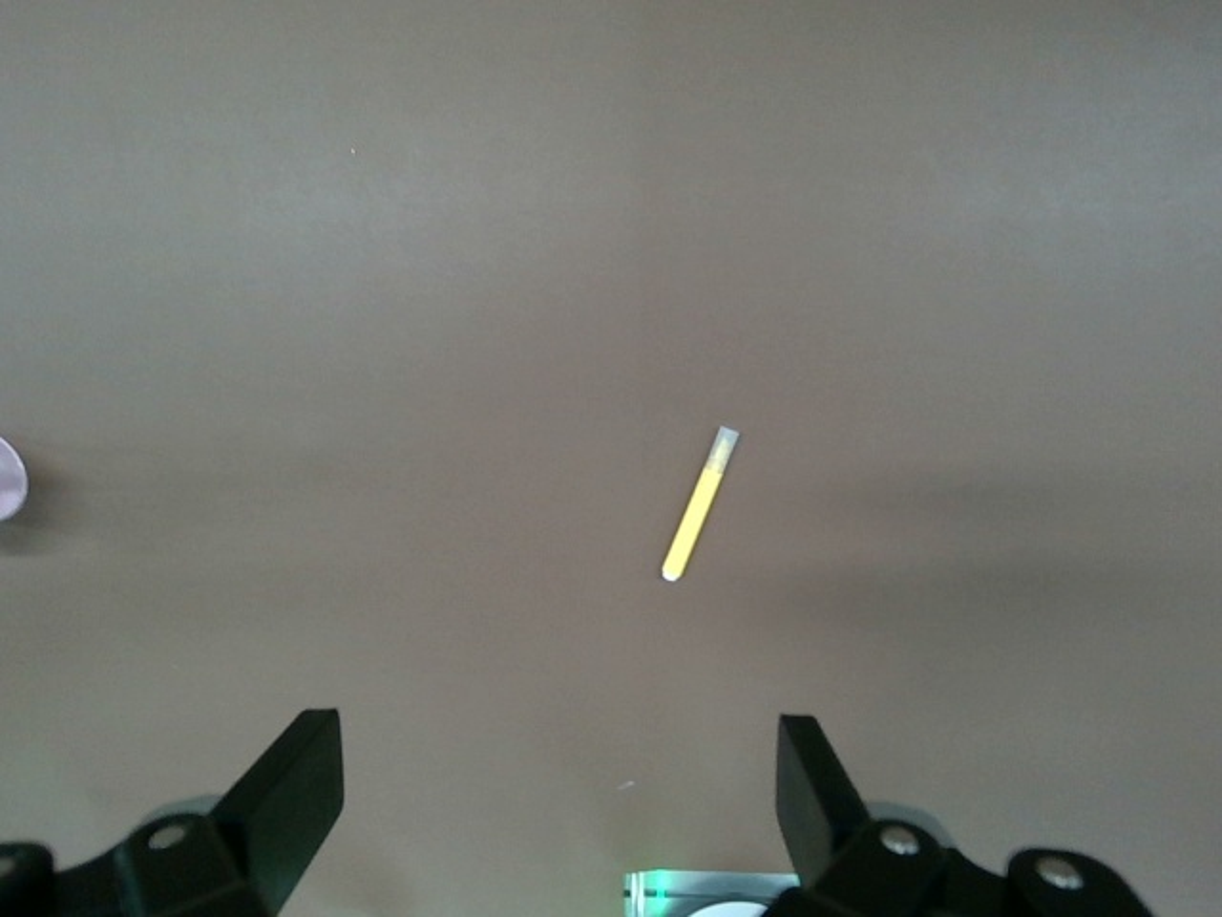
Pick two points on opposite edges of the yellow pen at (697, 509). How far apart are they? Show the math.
True span ≈ 13.2 cm
Edge pixels: (669, 579), (730, 429)
Span in the image = √((730 - 669)² + (579 - 429)²) = 162 px
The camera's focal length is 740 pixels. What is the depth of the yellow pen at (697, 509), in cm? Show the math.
Depth = focal length × true span / span in the image = 740 × 13.2 / 162 = 60.3 cm
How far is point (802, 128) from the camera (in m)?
0.53
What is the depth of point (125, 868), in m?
0.10
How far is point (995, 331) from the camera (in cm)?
55.2
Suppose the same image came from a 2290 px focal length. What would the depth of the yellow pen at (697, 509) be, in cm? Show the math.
Depth = focal length × true span / span in the image = 2290 × 13.2 / 162 = 186.6 cm
